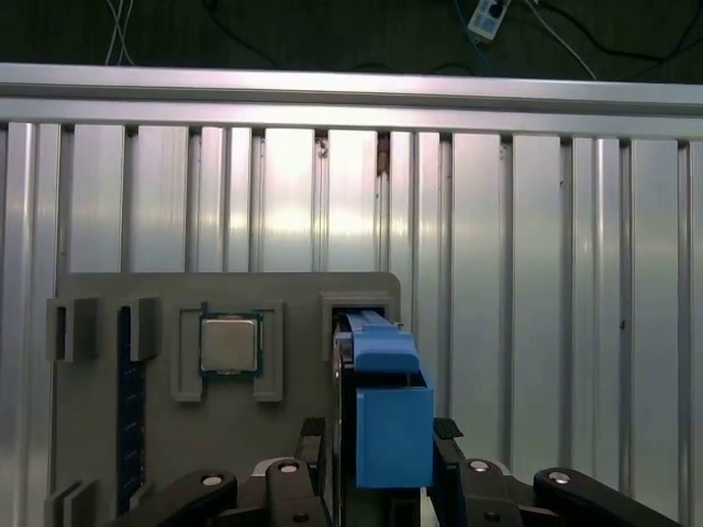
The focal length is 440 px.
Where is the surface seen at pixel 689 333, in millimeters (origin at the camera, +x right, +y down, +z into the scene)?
(225, 43, 285)

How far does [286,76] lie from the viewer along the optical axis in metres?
0.278

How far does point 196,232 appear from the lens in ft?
0.903

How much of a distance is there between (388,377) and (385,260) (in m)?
0.165

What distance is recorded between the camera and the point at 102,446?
0.849 feet

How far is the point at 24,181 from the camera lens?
271 mm

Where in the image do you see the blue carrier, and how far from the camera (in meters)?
(390, 429), 0.115 meters

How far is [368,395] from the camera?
0.114 metres

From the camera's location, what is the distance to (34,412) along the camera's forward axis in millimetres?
266

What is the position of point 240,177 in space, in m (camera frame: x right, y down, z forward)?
(-0.069, -0.058, 0.277)

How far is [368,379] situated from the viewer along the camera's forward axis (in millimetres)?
119

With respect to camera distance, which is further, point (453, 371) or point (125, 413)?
point (453, 371)

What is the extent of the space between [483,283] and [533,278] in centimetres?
3.3

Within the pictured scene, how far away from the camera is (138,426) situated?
25.6cm

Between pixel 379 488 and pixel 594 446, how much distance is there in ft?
0.758

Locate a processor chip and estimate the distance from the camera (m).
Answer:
(229, 344), 0.251 m

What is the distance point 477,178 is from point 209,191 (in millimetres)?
172

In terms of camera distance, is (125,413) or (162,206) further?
(162,206)

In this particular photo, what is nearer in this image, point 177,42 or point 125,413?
point 125,413
